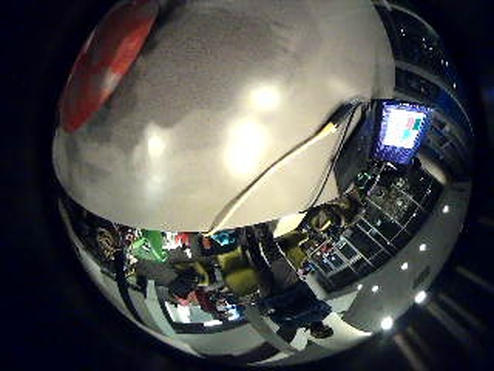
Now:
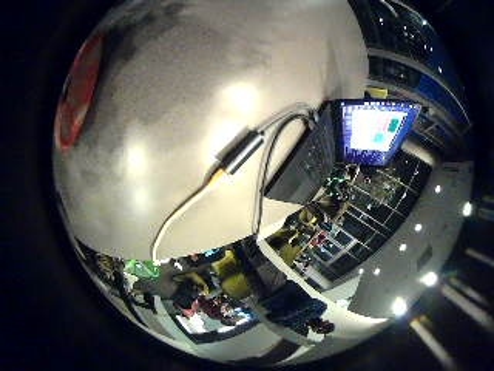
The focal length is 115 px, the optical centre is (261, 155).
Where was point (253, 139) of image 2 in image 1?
[350, 108]
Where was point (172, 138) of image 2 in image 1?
[314, 86]
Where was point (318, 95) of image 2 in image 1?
[368, 92]
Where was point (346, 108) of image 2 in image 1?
[386, 107]
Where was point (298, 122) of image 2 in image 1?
[359, 110]
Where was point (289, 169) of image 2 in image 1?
[352, 144]
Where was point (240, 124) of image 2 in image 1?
[341, 96]
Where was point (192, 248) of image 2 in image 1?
[263, 214]
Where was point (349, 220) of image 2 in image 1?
[357, 233]
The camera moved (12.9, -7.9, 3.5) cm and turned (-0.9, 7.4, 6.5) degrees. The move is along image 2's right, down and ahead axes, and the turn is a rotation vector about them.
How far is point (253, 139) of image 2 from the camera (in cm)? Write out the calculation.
In image 1: (350, 108)
Lens distortion: too large to triangulate
Depth by eye ≈ 13.9 cm
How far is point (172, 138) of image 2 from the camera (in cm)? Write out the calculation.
In image 1: (314, 86)
Lens distortion: too large to triangulate
Depth by eye ≈ 9.6 cm
